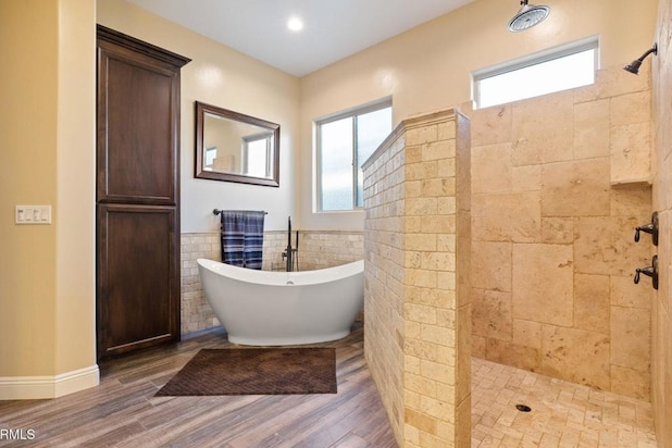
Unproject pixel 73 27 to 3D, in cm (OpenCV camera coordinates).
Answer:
(-171, -128, 211)

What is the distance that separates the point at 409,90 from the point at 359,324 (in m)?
2.51

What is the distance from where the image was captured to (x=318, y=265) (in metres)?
4.03

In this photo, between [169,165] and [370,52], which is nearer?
[169,165]

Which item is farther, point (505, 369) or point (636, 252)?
point (505, 369)

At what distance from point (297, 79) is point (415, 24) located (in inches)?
66.7

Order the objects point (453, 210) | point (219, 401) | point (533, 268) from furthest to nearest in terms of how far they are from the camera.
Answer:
point (533, 268) > point (219, 401) > point (453, 210)

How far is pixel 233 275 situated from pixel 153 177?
1.13m

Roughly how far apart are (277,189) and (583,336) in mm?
3258

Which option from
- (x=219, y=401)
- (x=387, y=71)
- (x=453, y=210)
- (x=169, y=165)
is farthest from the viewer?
(x=387, y=71)

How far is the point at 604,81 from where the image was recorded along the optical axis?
2.11 metres

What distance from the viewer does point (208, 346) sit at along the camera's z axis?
9.43ft

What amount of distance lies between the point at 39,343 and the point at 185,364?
0.90 meters

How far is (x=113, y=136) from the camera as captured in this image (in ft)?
8.25

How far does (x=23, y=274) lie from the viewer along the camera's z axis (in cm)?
202

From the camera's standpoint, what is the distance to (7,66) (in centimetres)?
200

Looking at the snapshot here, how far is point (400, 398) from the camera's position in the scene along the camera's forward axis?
5.09 ft

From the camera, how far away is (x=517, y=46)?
2.66 meters

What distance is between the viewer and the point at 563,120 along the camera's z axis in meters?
2.26

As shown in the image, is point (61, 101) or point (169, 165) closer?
point (61, 101)

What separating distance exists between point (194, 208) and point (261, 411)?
82.9 inches

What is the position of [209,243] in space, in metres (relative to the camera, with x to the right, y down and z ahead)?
(-1.31, 0.20, 3.36)

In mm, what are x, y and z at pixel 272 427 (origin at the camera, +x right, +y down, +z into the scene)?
(-339, 1085, 1734)
